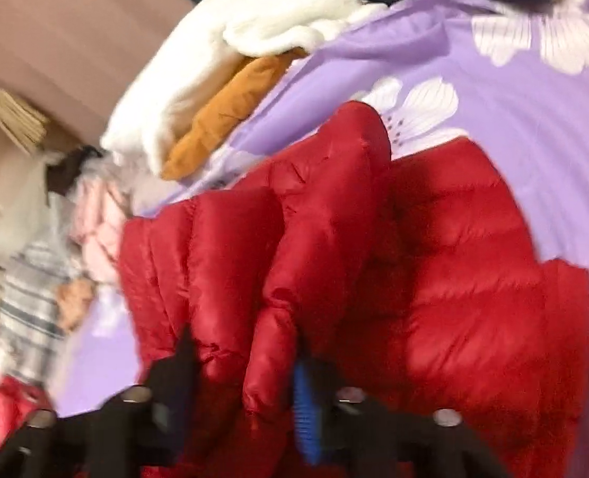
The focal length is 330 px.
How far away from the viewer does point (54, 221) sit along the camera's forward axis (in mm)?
711

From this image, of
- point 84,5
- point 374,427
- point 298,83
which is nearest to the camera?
point 374,427

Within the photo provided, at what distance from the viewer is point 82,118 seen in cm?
139.3

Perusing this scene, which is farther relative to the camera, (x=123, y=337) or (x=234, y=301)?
(x=123, y=337)

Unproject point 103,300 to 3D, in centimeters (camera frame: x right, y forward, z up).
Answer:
(-49.2, 73.5, -15.9)

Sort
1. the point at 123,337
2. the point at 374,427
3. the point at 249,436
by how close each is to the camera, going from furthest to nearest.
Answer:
the point at 123,337 → the point at 249,436 → the point at 374,427

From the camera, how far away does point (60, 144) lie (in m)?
1.499

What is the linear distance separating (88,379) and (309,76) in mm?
700

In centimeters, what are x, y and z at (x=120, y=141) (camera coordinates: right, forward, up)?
(-35.1, 58.2, 20.6)

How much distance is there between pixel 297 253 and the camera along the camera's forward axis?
12.0 cm

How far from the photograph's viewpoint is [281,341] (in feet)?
0.333

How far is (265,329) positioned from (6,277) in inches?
51.42

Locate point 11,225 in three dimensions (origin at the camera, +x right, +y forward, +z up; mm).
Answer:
(-1290, 1089, 78)

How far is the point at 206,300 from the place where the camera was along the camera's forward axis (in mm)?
106

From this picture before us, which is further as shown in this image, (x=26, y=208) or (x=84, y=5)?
(x=26, y=208)

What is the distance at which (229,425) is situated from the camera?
9.4cm

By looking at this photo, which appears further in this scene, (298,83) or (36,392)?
(36,392)

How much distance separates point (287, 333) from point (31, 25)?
5.818 feet

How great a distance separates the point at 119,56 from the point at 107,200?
88.6 centimetres

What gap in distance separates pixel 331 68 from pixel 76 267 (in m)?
0.768

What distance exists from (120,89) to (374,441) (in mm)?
1667

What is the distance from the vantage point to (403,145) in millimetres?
318

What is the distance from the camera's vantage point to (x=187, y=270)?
118 mm
